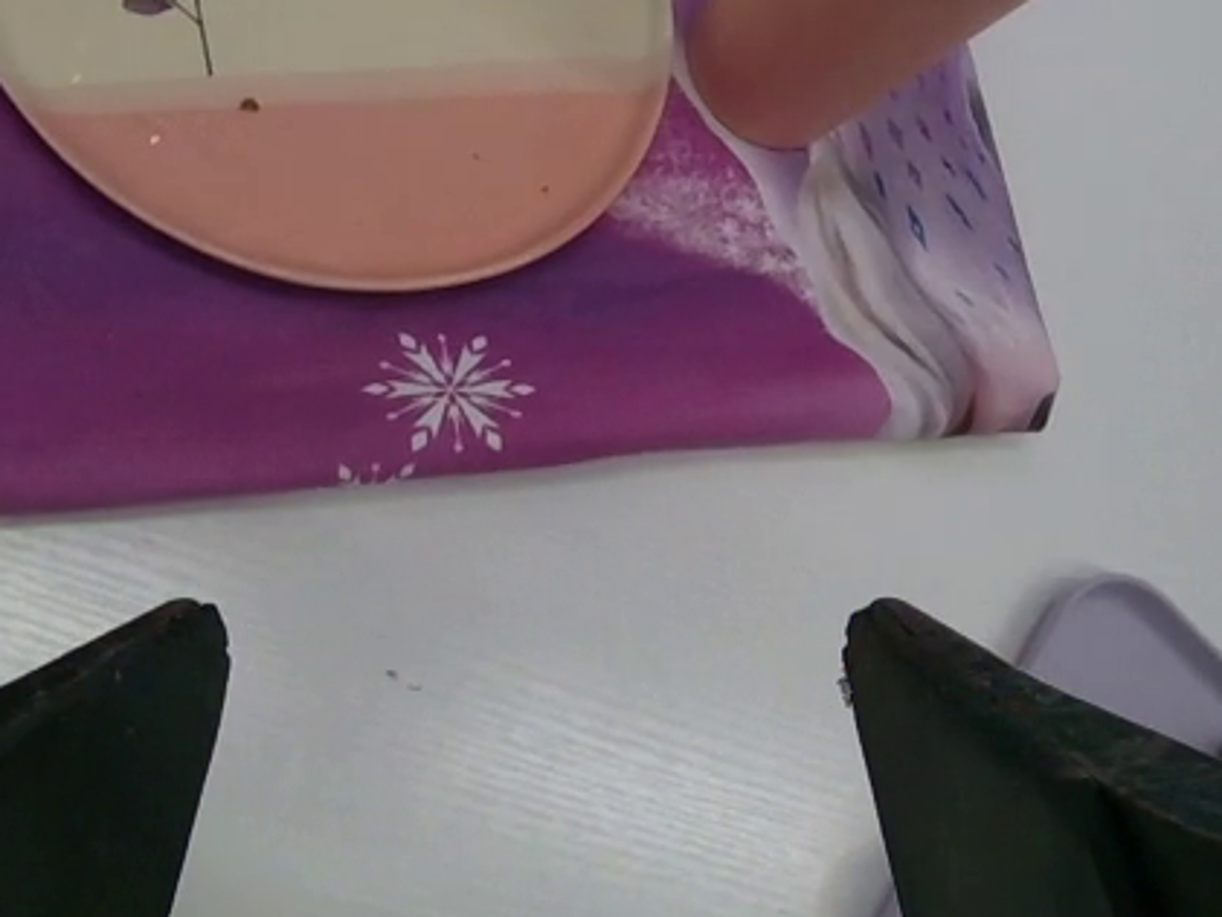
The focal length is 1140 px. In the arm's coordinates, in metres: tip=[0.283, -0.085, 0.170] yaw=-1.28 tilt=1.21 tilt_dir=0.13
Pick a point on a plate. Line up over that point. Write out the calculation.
Plate: pixel (349, 33)
Where the gripper would land: (322, 731)
Error right in the picture ~ -0.007 m, after correcting for the viewing angle (in raw pixels, the point is right of the landing spot)
Error up in the picture ~ 0.197 m
Picture right, in the arm's axes = (cos(yaw), sin(yaw)) = (cos(-1.28), sin(-1.28)) = (0.287, -0.958)
Picture up, in the arm's axes = (-sin(yaw), cos(yaw)) = (0.958, 0.287)
Move = error right * picture right + error up * picture up = -0.007 * (0.287, -0.958) + 0.197 * (0.958, 0.287) = (0.187, 0.063) m
New position = tip + move = (0.283, -0.085) + (0.187, 0.063) = (0.470, -0.022) m
Length of the move = sqrt(0.187**2 + 0.063**2) = 0.197 m
Already lined up (within 0.02 m)? 0.197 >= 0.02, so no
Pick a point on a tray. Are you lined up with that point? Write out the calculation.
Tray: pixel (1116, 645)
Where the gripper would land: (322, 731)
Error right in the picture ~ 0.273 m
Error up in the picture ~ 0.036 m
Picture right, in the arm's axes = (cos(yaw), sin(yaw)) = (cos(-1.28), sin(-1.28)) = (0.287, -0.958)
Picture up, in the arm's axes = (-sin(yaw), cos(yaw)) = (0.958, 0.287)
Move = error right * picture right + error up * picture up = 0.273 * (0.287, -0.958) + 0.036 * (0.958, 0.287) = (0.113, -0.251) m
New position = tip + move = (0.283, -0.085) + (0.113, -0.251) = (0.396, -0.336) m
Length of the move = sqrt(0.113**2 + (-0.251)**2) = 0.275 m
Lined up (within 0.02 m)? 0.275 >= 0.02, so no
